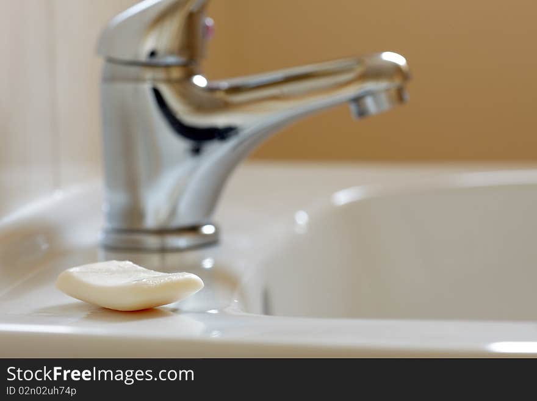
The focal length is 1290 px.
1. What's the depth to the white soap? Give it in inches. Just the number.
17.4
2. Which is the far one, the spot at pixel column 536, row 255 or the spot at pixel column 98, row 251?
spot at pixel column 536, row 255
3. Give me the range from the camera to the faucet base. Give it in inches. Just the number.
22.3
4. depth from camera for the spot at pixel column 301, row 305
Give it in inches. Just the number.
23.4
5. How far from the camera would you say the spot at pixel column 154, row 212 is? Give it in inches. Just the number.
22.2
